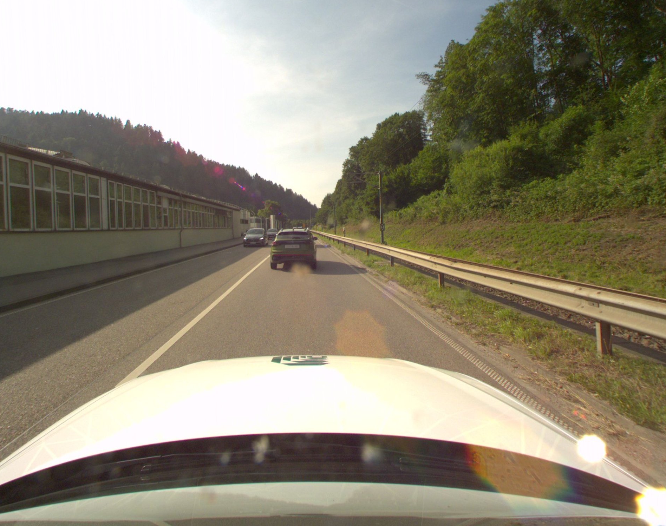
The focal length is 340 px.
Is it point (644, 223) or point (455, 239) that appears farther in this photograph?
point (455, 239)

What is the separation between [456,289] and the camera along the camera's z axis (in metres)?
7.33

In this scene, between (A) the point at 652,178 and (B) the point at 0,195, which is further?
(A) the point at 652,178

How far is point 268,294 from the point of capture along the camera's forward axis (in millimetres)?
7995

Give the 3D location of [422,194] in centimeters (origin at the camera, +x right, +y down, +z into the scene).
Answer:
(1492, -1166, 5915)

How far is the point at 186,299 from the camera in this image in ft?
23.8

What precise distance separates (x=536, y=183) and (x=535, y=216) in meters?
3.10

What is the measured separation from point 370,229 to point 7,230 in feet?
170

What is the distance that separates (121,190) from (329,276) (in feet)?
41.1

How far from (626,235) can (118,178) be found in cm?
2192

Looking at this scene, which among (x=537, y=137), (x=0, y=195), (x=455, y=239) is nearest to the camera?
(x=0, y=195)

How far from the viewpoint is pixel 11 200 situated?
9.44m

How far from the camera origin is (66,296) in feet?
24.7

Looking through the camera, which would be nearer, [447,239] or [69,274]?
[69,274]

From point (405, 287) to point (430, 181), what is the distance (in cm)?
5099

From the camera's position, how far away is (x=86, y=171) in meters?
13.2

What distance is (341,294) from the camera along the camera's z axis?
26.5ft

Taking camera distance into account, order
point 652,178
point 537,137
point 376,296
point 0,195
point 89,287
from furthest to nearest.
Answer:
point 537,137, point 652,178, point 0,195, point 89,287, point 376,296

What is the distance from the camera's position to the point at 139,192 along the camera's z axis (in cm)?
1795

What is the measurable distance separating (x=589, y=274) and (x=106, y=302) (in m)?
14.9

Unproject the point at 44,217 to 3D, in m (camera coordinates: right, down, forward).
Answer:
(-11.67, -1.75, 12.40)

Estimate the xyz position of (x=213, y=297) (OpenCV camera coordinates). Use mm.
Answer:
(-2692, 756, 7454)

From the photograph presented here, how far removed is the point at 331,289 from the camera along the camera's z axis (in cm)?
861
